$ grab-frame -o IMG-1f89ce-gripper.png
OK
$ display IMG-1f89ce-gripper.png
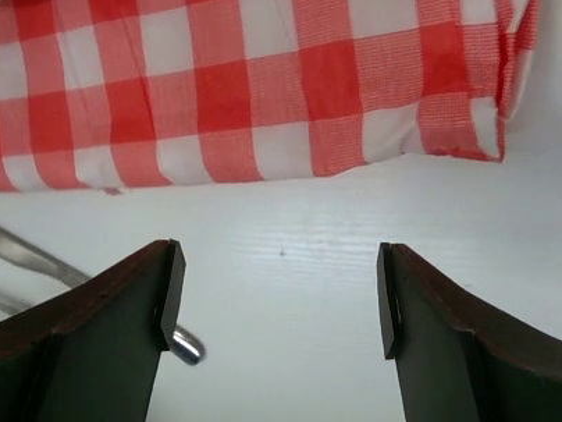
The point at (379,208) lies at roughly 10.7 inches from the camera.
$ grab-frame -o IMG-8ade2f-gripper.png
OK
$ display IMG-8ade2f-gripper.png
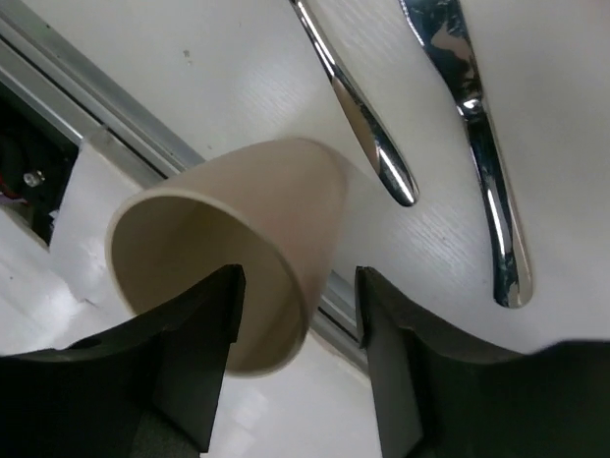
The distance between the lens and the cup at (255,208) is 4.7 inches.
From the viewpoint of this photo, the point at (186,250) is 6.9 inches away.
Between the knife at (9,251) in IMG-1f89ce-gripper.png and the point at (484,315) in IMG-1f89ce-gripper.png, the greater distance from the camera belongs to the knife at (9,251) in IMG-1f89ce-gripper.png.
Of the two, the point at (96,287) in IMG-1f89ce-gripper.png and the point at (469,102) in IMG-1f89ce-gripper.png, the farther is the point at (469,102) in IMG-1f89ce-gripper.png.
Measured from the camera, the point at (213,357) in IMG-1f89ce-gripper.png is 13.9 inches away.
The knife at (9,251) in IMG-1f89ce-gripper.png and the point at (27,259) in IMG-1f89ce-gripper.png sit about 0.7 inches from each other.
